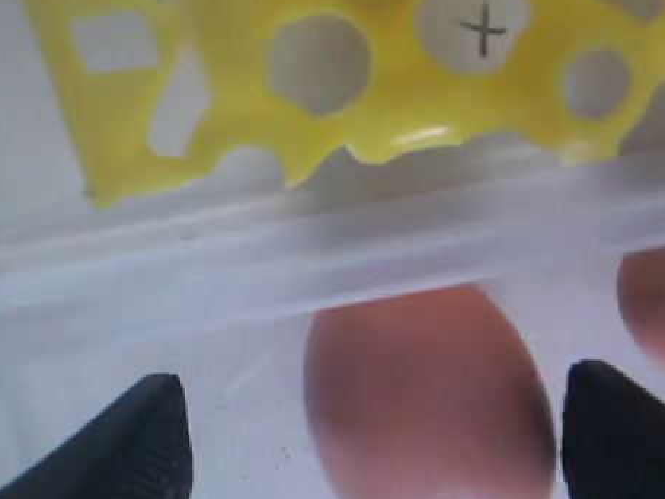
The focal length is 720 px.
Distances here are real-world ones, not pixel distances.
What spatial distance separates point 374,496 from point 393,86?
0.207ft

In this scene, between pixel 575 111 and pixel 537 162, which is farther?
pixel 537 162

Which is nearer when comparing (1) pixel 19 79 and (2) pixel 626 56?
(2) pixel 626 56

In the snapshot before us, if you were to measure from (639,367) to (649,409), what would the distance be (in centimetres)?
6.7

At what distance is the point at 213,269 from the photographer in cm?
15.7

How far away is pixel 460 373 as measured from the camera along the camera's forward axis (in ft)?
0.358

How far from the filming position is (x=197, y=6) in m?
0.108

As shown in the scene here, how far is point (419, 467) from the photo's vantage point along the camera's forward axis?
10.6 cm

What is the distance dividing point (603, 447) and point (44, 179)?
118mm

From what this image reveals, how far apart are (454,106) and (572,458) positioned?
59 millimetres

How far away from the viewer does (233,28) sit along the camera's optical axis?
0.109 meters

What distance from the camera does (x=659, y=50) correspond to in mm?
103

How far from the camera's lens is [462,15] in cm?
14.1

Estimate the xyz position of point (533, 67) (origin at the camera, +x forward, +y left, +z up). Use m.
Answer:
(0.099, -0.028, 0.026)

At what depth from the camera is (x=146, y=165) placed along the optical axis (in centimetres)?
11.4

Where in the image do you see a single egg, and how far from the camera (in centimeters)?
(427, 422), 10.7 centimeters

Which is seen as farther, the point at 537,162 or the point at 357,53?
the point at 537,162

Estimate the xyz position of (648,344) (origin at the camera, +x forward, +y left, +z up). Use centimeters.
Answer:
(12.1, -5.4, -1.6)
